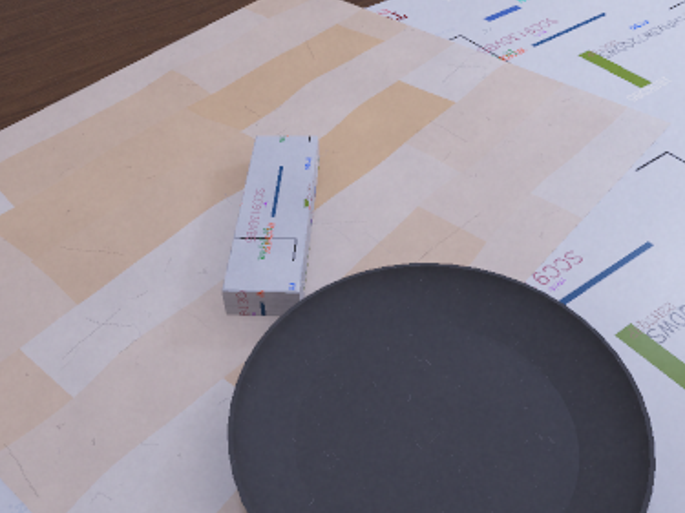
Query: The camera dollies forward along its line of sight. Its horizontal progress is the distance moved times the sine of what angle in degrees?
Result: 45°
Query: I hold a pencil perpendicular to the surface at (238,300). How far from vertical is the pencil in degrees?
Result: 88°
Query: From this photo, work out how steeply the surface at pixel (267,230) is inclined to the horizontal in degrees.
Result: 0°
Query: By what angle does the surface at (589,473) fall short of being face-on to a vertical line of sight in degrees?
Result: 25°
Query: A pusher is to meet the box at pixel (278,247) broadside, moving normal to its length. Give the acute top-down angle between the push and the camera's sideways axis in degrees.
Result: 4°
